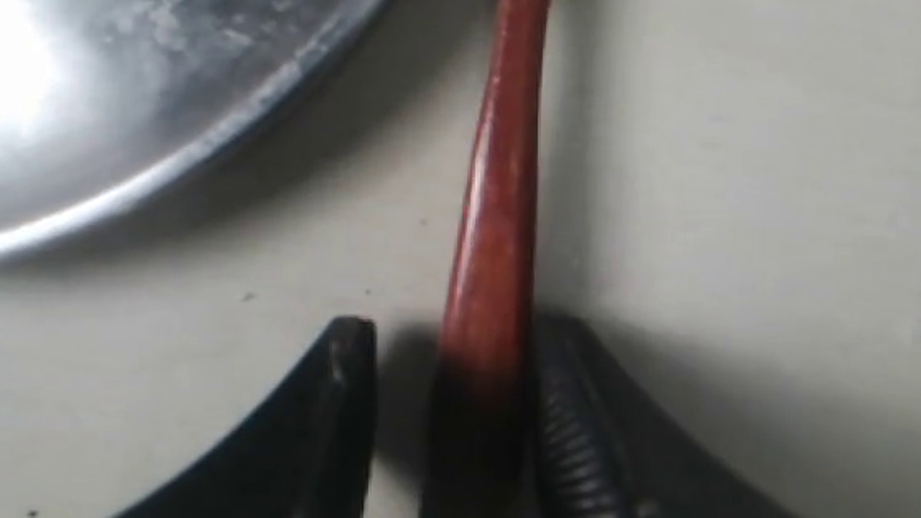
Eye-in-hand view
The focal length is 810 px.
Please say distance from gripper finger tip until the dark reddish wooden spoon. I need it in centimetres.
0.9 cm
